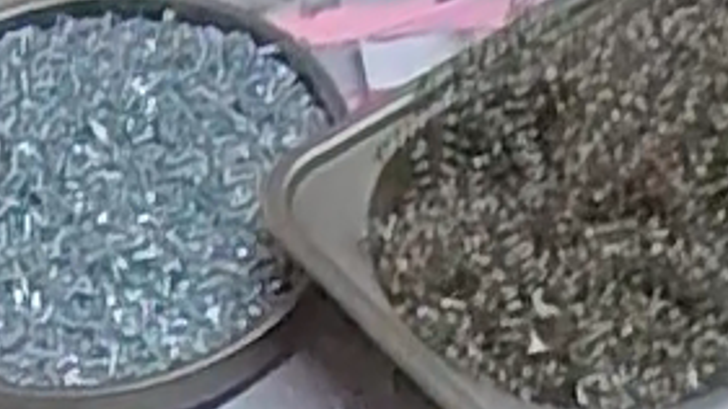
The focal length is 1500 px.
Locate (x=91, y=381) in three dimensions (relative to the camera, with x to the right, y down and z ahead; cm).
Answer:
(-6.4, 4.2, 34.9)

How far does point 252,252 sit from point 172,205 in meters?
0.031

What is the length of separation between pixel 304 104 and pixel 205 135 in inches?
1.10

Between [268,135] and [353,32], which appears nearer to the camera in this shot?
[268,135]

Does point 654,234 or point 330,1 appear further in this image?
point 330,1

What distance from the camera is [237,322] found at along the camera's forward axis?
35.6cm

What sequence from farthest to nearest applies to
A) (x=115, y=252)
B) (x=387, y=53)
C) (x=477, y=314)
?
(x=387, y=53) > (x=115, y=252) > (x=477, y=314)

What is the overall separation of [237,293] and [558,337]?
77 millimetres

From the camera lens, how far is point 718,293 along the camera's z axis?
0.335 m

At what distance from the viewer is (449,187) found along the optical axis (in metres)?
0.356

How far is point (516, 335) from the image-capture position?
32.9 centimetres

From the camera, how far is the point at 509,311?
0.332m

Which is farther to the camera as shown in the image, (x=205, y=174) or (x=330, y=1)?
(x=330, y=1)

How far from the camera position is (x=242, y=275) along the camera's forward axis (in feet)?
1.177

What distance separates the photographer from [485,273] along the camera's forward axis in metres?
0.337

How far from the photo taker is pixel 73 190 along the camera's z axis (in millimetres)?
381

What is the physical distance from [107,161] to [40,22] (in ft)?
0.175

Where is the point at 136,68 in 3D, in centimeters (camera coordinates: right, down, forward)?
(-6.1, -3.7, 40.1)

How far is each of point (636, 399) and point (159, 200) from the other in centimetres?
13.0

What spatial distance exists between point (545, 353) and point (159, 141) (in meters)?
0.122

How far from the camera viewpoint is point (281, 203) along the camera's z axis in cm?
35.0

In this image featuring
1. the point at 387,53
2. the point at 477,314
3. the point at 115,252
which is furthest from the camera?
the point at 387,53

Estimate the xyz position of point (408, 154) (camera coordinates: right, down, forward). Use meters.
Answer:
(0.010, -0.012, 0.360)
